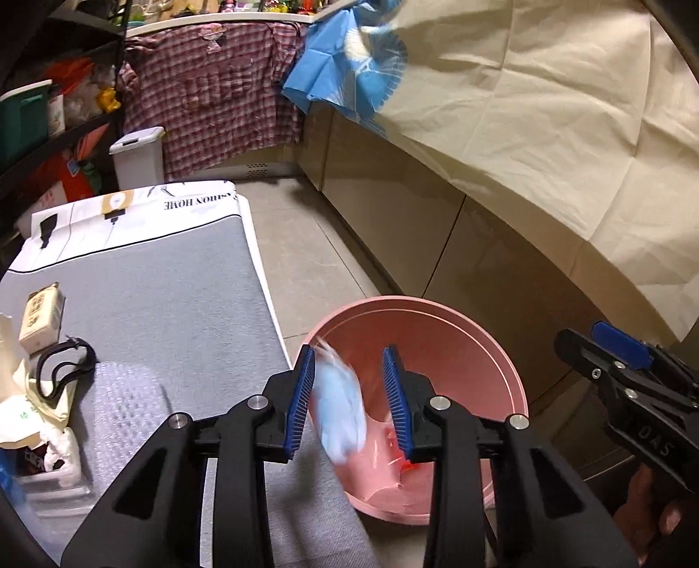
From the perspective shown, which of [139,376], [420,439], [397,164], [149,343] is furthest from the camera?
[397,164]

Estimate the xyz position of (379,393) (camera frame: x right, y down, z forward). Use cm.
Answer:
(5.0, 18.3, 42.7)

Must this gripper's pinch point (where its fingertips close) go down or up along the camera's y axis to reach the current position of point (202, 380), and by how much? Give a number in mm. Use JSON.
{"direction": "down", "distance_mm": 33}

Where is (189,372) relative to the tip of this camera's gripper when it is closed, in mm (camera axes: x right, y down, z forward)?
(-117, 30, 33)

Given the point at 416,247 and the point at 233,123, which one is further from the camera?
the point at 233,123

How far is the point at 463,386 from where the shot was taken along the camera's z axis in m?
0.324

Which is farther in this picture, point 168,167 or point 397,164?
point 168,167

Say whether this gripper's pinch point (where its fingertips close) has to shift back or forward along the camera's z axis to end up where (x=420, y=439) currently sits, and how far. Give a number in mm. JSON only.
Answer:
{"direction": "back", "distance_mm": 65}

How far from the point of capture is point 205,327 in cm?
19.4

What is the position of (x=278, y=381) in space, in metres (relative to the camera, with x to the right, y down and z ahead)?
(-0.026, 0.035, 0.091)

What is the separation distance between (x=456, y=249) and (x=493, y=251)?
8.2 centimetres

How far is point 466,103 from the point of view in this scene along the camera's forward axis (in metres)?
0.283

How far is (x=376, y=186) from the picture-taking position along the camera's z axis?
62.6cm

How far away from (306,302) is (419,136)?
0.478 meters

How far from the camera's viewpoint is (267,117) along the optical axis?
94.4cm

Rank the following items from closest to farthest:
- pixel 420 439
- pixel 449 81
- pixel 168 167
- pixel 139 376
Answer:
pixel 420 439 → pixel 139 376 → pixel 449 81 → pixel 168 167

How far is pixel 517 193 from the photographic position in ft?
0.779

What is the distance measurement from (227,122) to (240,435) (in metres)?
1.217

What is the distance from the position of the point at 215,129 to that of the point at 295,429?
1221 mm

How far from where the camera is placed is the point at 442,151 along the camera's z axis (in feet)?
1.081

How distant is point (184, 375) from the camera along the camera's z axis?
16.2cm

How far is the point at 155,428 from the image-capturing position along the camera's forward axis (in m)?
0.127

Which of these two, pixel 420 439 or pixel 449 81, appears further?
pixel 449 81

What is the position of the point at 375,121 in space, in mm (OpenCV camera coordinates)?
(49, -320, 456)

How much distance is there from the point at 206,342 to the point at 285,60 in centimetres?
112.5

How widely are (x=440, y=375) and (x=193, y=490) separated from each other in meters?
0.361

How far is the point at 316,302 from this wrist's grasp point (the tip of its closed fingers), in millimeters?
565
